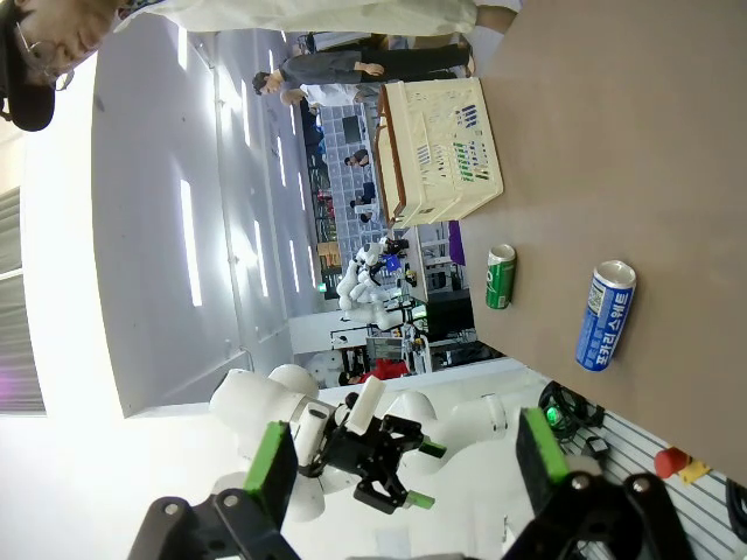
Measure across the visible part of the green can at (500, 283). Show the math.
True size ≈ 13.7 cm
Endpoints: (499, 310), (502, 244)
Apparent size = sqrt((502 - 499)^2 + (310 - 244)^2) = 66 px
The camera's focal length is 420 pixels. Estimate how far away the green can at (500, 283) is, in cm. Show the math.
Depth = focal length * true size / apparent size = 420 * 13.7 / 66 = 87.2 cm
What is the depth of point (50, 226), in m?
1.796
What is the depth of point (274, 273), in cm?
485.6
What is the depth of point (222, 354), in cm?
321.8
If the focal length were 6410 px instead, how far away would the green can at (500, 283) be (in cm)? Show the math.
Depth = focal length * true size / apparent size = 6410 * 13.7 / 66 = 1330.6 cm
